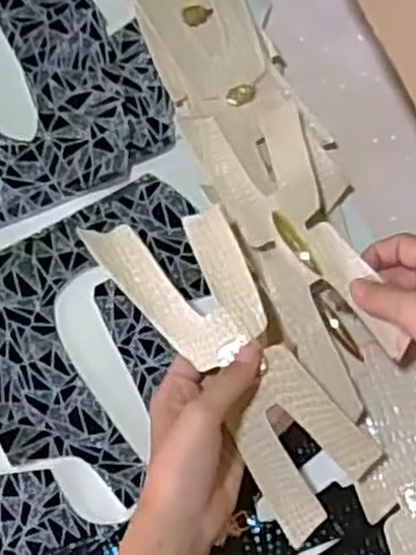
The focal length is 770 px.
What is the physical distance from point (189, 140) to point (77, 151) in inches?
2.95

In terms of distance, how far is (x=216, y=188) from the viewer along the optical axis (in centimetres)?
52.5

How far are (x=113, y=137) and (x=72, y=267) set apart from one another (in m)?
0.095

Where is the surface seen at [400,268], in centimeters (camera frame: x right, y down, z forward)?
(11.7, -0.5, 46.7)

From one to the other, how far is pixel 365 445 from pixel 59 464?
0.631ft

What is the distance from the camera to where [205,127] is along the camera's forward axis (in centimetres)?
54.4

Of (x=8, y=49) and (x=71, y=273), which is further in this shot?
(x=8, y=49)

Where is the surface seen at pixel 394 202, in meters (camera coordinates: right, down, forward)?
(0.129, -0.051, 0.540)

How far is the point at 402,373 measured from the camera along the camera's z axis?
1.630 feet

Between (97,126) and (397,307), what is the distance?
243mm

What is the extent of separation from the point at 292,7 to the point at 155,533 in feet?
1.284

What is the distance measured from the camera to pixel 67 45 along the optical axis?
1.868ft

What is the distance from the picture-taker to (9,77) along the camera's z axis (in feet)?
1.826

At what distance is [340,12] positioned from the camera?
1.904 ft

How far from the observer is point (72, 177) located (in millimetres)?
532

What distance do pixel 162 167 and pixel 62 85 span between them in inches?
3.55

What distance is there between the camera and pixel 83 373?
19.45 inches

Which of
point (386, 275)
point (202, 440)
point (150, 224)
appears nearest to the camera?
point (202, 440)

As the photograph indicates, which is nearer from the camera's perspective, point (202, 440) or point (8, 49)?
point (202, 440)

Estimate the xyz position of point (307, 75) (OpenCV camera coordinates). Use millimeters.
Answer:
(73, -142, 578)

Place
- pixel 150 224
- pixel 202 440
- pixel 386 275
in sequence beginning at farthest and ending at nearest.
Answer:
pixel 150 224 > pixel 386 275 > pixel 202 440

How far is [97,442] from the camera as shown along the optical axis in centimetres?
48.3
